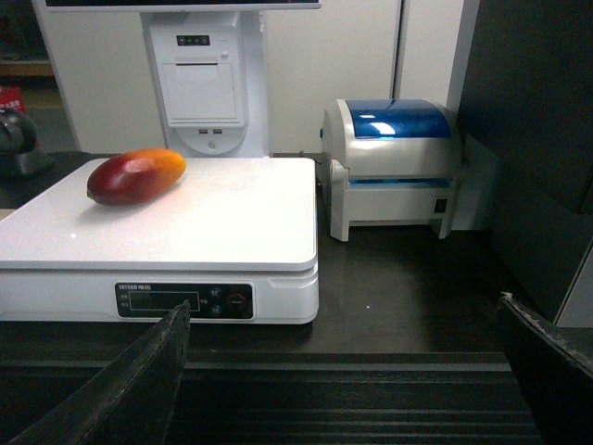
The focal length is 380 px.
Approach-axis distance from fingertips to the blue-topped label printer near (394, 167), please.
38.4 cm
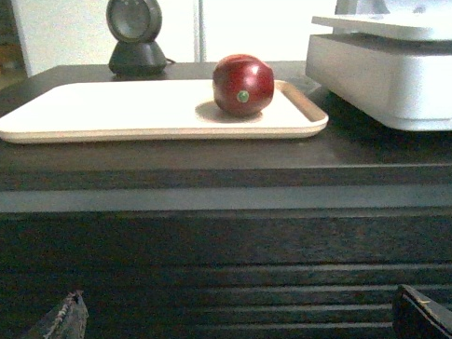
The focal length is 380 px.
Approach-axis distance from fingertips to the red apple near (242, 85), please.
29.1 cm
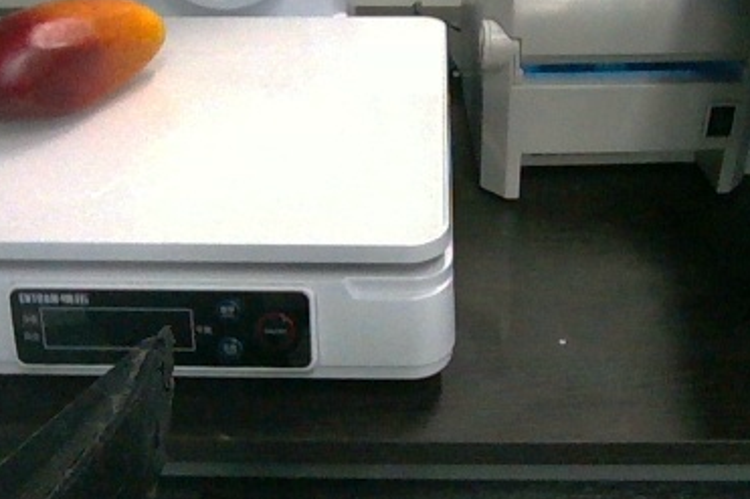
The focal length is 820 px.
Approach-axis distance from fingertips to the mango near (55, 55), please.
30.8 cm
